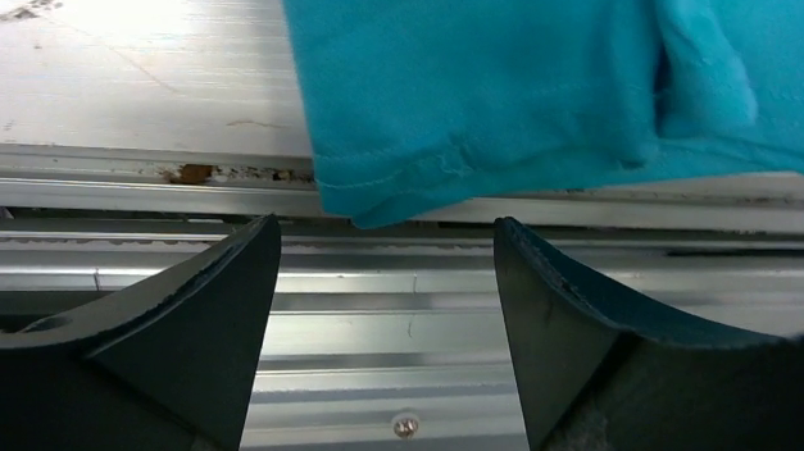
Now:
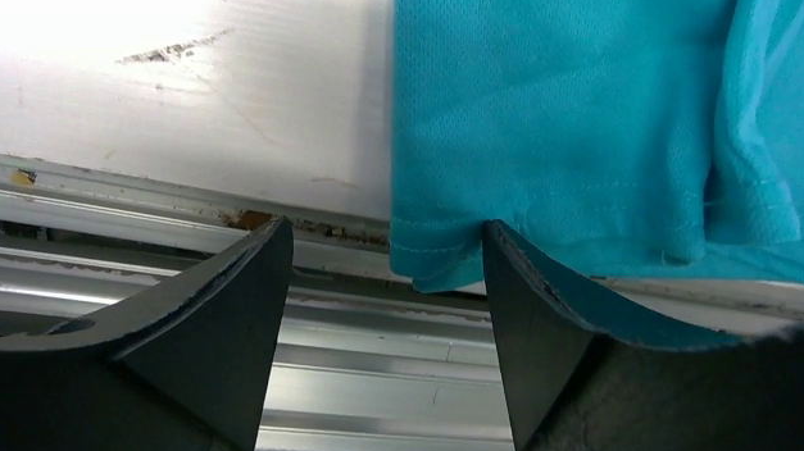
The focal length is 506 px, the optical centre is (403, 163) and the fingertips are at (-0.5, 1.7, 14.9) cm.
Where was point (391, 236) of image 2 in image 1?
[316, 174]
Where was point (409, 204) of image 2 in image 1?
[330, 138]
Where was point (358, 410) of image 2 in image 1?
[333, 348]
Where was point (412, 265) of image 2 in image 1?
[344, 202]
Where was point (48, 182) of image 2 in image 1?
out of view
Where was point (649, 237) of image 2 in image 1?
[604, 141]
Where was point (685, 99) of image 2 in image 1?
out of view
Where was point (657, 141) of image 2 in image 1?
[599, 31]
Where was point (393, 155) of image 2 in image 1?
[301, 87]
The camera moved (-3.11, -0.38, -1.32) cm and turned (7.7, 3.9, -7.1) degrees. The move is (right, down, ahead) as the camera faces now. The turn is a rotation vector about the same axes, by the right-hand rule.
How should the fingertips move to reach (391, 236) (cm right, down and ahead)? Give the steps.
Match in image 1: (316, 174)
Lens distortion: small
Without the rotation = (316, 174) rotated by (-7.7, -3.9, 7.1) degrees = (274, 230)
Disparity in x = 274 - 391 = -117 px
Pixels from centre = 274 - 403 = -129 px
Depth = (focal length * move right - pixels from centre * move ahead) / disparity = (506 * (-3.11) - (-129) * (-1.32)) / (-117) = (-1573.66 - 170.28) / (-117) = -1743.94 / (-117) = 14.9 cm
Right of the camera = (x - centre x) * depth / focal length = (391 - 403) * 14.9 / 506 = -0.4 cm
Down from the camera = (y - centre y) * depth / focal length = (236 - 163) * 14.9 / 506 = 2.1 cm
Offset = (right, down, depth) - fingertips = (-0.4, 2.1, 14.9) - (-0.5, 1.7, 14.9) = (0.1, 0.4, 0.0) cm
Between the fingers? yes
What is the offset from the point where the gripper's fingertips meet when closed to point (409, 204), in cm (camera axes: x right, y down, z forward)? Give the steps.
Match in image 1: (330, 138)
Lens distortion: small
Without the rotation = (330, 138) rotated by (-7.7, -3.9, 7.1) degrees = (294, 195)
Disparity in x = 294 - 409 = -115 px
Pixels from centre = 294 - 403 = -109 px
Depth = (focal length * move right - pixels from centre * move ahead) / disparity = (506 * (-3.11) - (-109) * (-1.32)) / (-115) = (-1573.66 - 143.88) / (-115) = -1717.54 / (-115) = 14.9 cm
Right of the camera = (x - centre x) * depth / focal length = (409 - 403) * 14.9 / 506 = 0.2 cm
Down from the camera = (y - centre y) * depth / focal length = (204 - 163) * 14.9 / 506 = 1.2 cm
Offset = (right, down, depth) - fingertips = (0.2, 1.2, 14.9) - (-0.5, 1.7, 14.9) = (0.7, -0.5, 0.0) cm
Between the fingers? yes
